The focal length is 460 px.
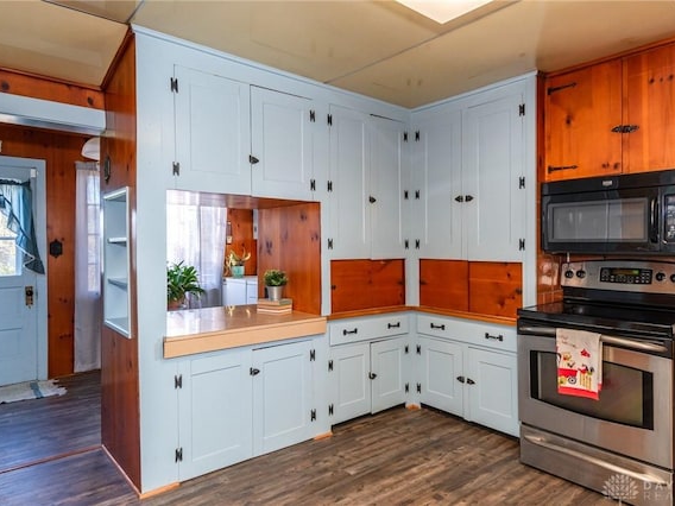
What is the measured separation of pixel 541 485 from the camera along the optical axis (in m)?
2.50

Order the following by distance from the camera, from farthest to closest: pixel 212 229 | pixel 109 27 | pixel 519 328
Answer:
pixel 212 229
pixel 519 328
pixel 109 27

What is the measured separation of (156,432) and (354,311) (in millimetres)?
1536

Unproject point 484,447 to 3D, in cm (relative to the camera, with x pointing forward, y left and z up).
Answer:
(298, -97, -128)

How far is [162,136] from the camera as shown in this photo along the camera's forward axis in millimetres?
2520

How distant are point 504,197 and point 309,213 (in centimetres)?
138

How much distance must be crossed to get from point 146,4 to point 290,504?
254 centimetres

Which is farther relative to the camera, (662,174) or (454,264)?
(454,264)

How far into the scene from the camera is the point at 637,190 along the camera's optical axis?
2549 mm

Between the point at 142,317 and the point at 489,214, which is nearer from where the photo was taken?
the point at 142,317

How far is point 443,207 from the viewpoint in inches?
139

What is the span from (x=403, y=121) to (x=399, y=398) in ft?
7.45

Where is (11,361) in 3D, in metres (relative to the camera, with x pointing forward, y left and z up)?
(4.54, 3.16, -1.06)

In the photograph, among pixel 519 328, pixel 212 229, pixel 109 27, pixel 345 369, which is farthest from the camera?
pixel 212 229

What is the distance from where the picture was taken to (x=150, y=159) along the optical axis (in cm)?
248

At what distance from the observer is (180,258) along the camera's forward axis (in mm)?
5400

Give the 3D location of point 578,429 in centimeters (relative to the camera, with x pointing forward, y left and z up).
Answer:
(249, -134, -98)

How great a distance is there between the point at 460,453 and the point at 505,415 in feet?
1.44

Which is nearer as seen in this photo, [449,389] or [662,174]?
[662,174]

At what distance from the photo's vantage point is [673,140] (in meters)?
2.47

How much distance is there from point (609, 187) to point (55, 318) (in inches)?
203

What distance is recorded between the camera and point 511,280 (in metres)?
3.11

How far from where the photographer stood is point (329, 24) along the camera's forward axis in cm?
231
